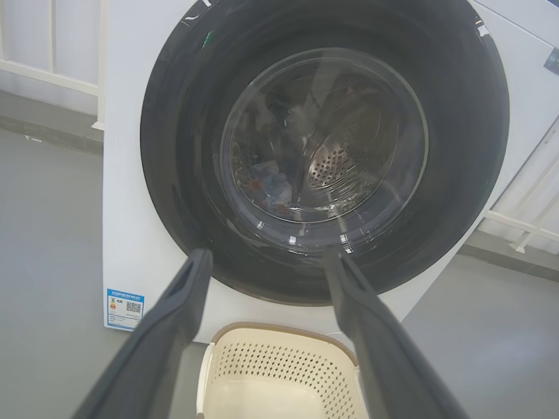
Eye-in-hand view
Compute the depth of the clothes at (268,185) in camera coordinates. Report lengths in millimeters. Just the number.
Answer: 447
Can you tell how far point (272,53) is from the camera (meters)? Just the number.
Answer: 0.324
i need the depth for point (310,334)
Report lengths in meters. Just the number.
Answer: 0.548
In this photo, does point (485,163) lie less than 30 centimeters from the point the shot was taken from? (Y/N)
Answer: N
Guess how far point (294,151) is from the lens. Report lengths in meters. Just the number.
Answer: 0.418
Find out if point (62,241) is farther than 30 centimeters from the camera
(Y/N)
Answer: Y
